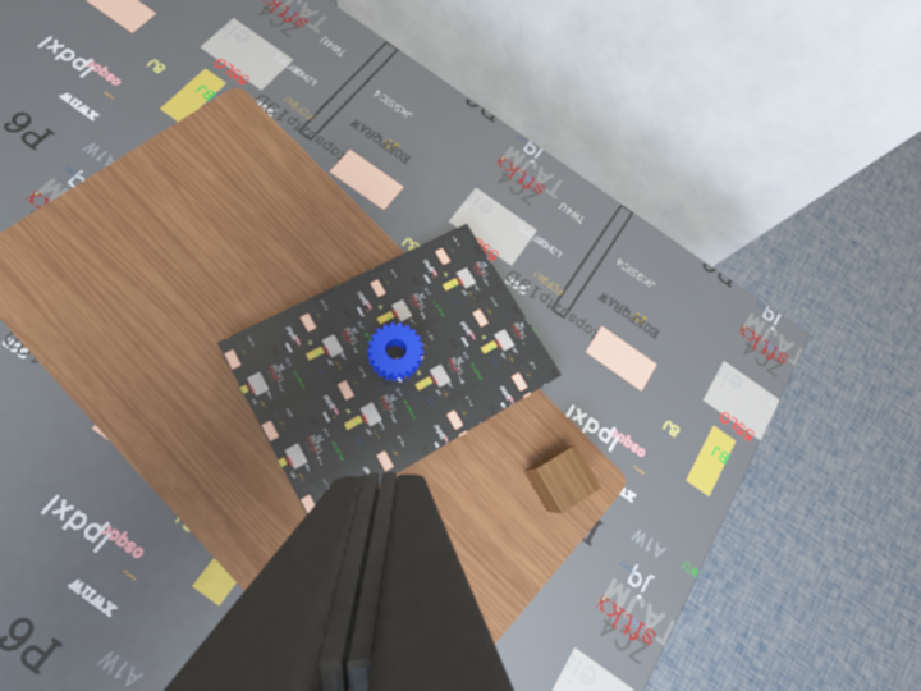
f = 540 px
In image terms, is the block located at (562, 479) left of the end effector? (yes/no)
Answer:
no
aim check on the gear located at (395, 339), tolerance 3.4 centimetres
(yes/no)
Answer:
no
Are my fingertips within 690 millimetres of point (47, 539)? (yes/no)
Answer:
yes
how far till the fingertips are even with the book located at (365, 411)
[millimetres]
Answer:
approximately 273 millimetres
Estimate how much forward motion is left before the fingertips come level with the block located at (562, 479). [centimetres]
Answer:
approximately 24.2 centimetres
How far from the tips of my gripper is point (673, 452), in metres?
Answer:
approximately 0.381 metres
